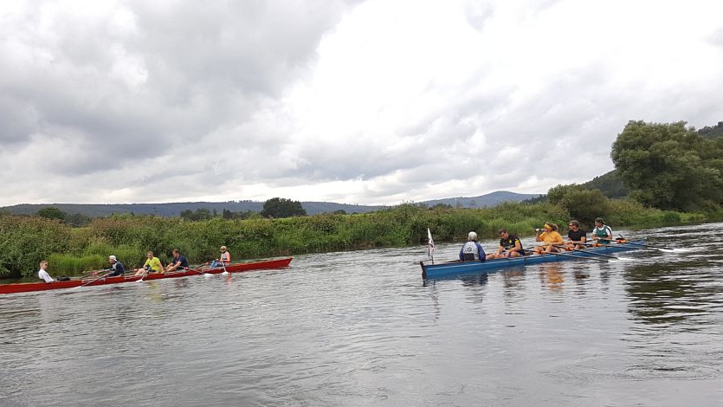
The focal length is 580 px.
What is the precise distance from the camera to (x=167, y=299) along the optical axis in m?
20.2

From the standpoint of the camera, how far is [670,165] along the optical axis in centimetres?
6830

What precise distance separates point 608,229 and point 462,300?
14.4 metres

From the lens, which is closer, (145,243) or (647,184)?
(145,243)

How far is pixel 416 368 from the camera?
346 inches

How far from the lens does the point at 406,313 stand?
13993 mm

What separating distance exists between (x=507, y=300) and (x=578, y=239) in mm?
12069

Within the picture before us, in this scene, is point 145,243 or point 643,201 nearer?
point 145,243

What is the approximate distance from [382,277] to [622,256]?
10389 millimetres

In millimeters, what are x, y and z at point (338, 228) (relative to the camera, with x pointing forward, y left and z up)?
(48640, 1963, -2069)

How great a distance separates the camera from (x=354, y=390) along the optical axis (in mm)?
7921

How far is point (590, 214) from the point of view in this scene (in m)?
62.2

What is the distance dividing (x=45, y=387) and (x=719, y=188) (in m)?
83.2

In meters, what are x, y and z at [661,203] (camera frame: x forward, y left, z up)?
(69.51, -35.96, -0.05)

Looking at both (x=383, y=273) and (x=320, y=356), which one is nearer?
(x=320, y=356)

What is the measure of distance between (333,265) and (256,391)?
890 inches

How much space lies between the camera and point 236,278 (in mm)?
26641

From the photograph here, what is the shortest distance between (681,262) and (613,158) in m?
55.0

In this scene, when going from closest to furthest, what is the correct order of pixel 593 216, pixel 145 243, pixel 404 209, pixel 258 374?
pixel 258 374, pixel 145 243, pixel 404 209, pixel 593 216

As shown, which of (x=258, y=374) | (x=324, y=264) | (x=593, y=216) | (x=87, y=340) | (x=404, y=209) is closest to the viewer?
(x=258, y=374)

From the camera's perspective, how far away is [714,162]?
73.3m

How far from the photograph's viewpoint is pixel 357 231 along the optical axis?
159ft

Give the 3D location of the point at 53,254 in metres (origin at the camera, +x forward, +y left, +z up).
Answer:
(34.35, 18.24, -3.00)
